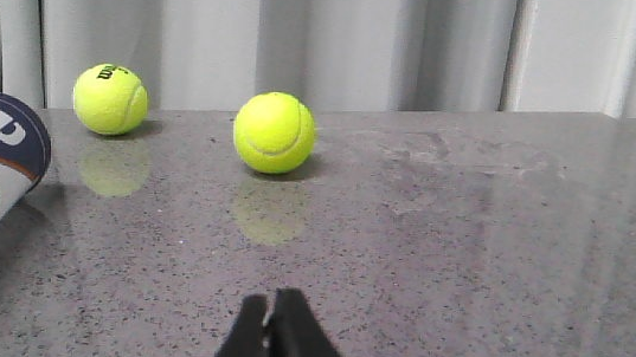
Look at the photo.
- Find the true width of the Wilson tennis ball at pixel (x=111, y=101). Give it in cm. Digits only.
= 6.7
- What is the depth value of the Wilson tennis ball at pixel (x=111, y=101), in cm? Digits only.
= 53.4
